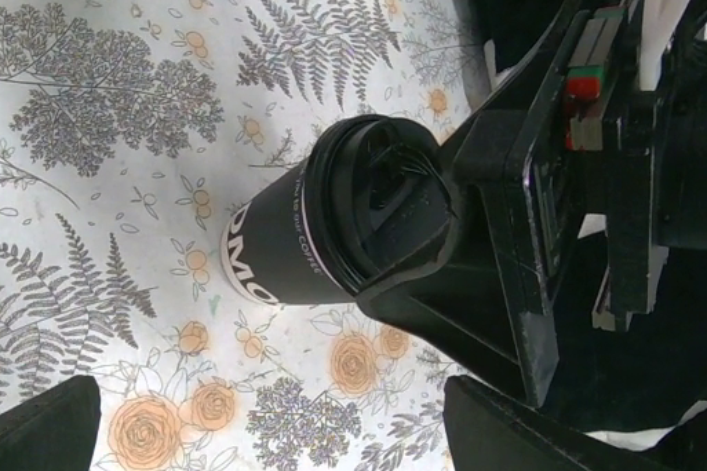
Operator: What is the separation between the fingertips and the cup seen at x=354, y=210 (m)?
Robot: It measures 0.118 m.
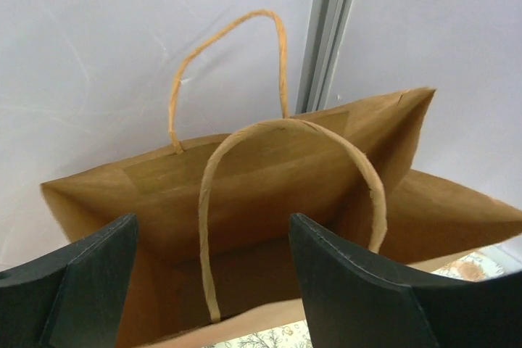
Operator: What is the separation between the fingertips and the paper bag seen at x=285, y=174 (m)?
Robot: It measures 0.122 m.
